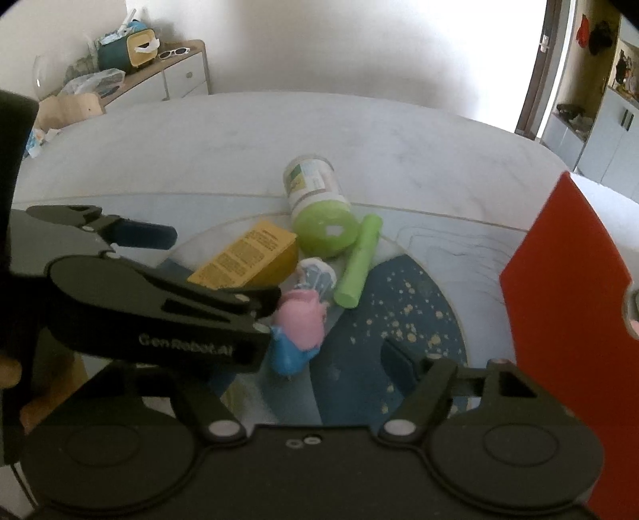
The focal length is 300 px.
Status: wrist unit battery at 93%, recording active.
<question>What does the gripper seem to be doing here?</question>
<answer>It seems to be reaching for a small group of objects on the table to pick one up.</answer>
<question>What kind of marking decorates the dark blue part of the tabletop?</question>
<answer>Gold-coloured speckles</answer>
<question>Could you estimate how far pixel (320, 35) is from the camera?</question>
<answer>80.0 cm</answer>
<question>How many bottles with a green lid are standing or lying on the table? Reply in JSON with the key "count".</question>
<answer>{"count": 1}</answer>
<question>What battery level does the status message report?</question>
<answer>93%</answer>
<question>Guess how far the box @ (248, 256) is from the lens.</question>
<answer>18.3 cm</answer>
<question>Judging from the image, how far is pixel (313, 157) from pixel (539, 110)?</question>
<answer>305.7 cm</answer>
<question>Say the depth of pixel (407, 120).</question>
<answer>38.3 cm</answer>
